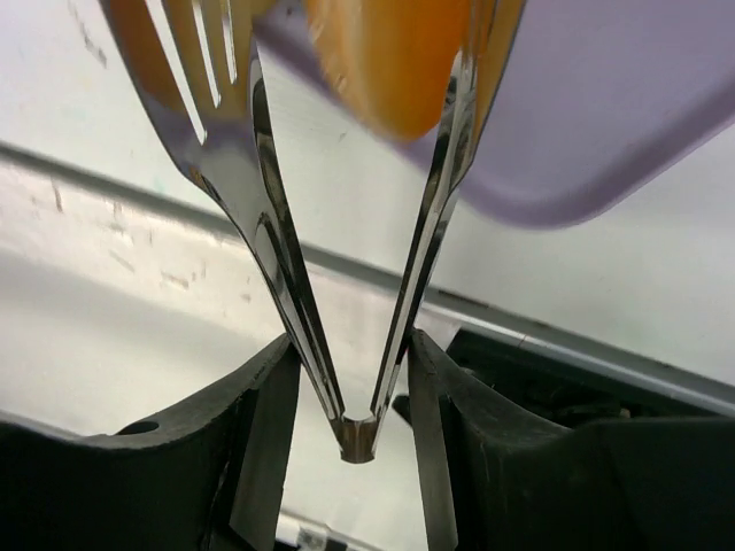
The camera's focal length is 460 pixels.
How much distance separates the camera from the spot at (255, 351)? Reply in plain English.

Its depth is about 33.5 cm.

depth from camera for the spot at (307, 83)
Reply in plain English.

Approximately 17.1 cm.

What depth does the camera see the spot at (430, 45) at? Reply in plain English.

Maybe 11.4 cm.

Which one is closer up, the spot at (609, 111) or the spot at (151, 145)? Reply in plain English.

It looks like the spot at (609, 111) is nearer.

